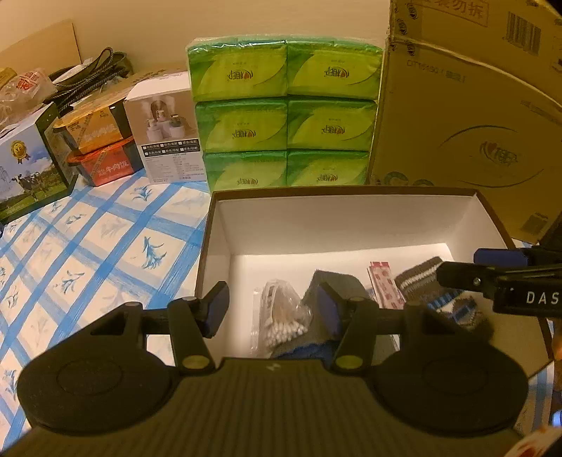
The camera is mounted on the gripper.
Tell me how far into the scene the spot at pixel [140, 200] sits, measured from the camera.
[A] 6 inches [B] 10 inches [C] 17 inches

C

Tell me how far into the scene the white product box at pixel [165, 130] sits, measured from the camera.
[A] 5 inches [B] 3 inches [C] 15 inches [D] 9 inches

C

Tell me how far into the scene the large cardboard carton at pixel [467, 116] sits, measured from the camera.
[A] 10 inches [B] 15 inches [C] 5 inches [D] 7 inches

A

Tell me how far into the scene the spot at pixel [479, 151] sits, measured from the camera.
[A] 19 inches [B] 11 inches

B

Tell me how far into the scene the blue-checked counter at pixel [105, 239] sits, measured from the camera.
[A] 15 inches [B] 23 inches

A

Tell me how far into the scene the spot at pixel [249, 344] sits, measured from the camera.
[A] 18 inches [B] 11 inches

B

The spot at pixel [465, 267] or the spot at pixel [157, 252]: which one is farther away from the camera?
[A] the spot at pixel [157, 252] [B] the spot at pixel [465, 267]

A

